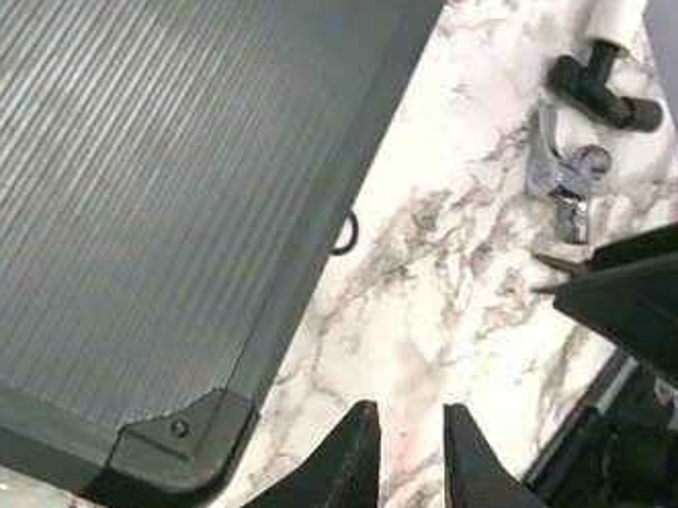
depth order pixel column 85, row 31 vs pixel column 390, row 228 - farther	pixel column 390, row 228
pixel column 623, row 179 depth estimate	65cm
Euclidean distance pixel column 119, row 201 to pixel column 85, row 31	5cm
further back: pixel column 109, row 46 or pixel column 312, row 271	pixel column 312, row 271
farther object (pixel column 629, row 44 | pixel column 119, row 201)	pixel column 629, row 44
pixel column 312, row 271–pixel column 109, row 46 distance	10cm
